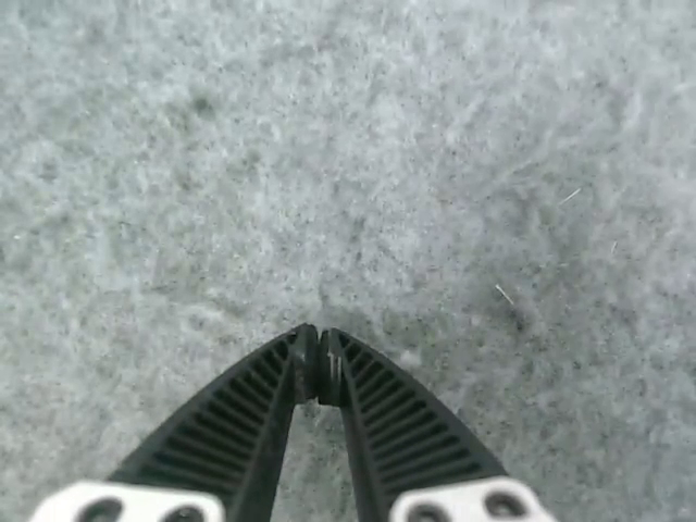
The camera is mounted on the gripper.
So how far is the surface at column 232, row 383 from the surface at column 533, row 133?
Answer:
Roughly 11.0 cm in a straight line.
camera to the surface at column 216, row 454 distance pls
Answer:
It's 8.6 cm away.
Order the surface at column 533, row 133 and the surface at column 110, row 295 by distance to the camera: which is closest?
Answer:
The surface at column 110, row 295 is closer to the camera.
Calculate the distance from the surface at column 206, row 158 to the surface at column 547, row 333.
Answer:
About 10.9 cm.
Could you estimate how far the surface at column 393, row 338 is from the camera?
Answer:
The surface at column 393, row 338 sits about 13.7 cm away.
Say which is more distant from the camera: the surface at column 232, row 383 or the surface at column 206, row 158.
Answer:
That would be the surface at column 206, row 158.
